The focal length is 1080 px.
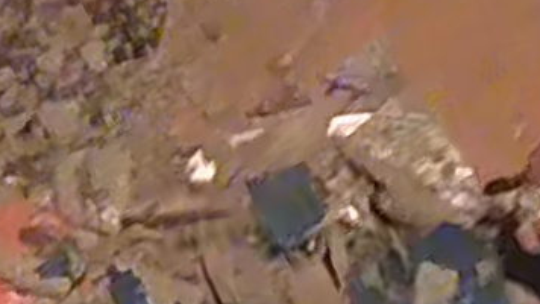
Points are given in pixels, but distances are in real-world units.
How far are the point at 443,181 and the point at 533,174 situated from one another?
2.41 inches

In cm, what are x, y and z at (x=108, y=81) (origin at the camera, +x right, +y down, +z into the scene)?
(-10.2, -4.5, 68.2)

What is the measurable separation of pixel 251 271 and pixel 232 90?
0.132 m

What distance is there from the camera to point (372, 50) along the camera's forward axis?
68.5 cm

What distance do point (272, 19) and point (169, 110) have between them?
9.4cm

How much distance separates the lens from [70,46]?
694 millimetres

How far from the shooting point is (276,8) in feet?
2.312

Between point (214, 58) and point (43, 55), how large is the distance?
0.110 meters

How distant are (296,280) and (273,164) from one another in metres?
0.065

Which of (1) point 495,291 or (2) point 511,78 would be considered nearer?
(1) point 495,291

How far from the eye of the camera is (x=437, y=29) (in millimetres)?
698

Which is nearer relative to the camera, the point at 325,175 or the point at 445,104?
the point at 325,175

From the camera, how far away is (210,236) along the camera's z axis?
1.998ft

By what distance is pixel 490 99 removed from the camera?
68.1cm

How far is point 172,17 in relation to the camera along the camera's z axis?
0.703m

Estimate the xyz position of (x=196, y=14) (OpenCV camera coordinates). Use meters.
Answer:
(-0.048, -0.089, 0.704)

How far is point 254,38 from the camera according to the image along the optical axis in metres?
0.696

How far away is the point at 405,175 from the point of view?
1.955ft

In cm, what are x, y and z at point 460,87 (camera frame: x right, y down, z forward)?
(11.9, -4.1, 68.0)

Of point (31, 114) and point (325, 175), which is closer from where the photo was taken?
point (325, 175)

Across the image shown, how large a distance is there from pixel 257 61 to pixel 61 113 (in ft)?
0.416
